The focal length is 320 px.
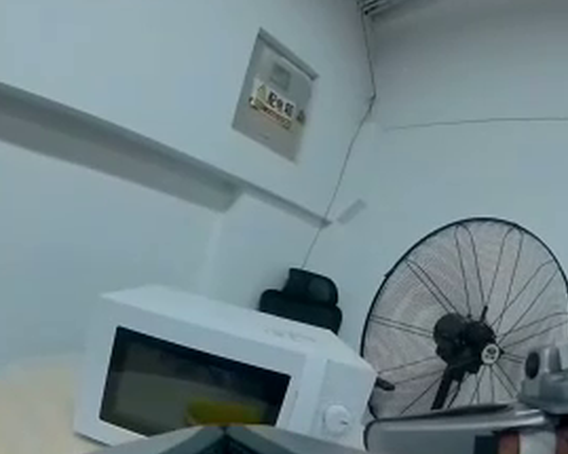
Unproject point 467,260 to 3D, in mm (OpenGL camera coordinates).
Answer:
(569, -90, -952)

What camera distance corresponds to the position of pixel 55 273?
1008 millimetres

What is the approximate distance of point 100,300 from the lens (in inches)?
16.09

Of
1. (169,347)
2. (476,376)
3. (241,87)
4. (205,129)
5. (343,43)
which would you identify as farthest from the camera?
(343,43)

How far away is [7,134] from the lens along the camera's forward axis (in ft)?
2.842

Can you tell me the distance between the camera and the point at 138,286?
4.124 ft

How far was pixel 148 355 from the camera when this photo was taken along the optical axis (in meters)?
0.407

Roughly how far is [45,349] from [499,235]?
1658 millimetres

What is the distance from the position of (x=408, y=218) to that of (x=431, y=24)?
51.65 inches

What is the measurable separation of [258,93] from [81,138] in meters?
0.848

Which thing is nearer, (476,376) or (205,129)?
(476,376)

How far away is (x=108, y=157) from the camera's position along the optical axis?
1.147 meters

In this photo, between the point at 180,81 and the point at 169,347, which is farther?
the point at 180,81

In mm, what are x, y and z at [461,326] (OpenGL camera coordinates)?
(559, -288, -929)

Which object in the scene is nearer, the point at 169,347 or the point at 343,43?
the point at 169,347

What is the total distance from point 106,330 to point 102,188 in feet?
3.007

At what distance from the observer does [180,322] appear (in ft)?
1.364

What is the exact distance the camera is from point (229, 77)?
1369 mm

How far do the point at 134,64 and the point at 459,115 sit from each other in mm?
1636

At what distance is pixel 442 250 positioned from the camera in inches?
38.79

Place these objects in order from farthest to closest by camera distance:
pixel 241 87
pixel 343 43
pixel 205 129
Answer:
pixel 343 43
pixel 241 87
pixel 205 129

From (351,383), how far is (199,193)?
1.193 meters

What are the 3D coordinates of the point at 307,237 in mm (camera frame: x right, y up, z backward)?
(136, -59, -1868)
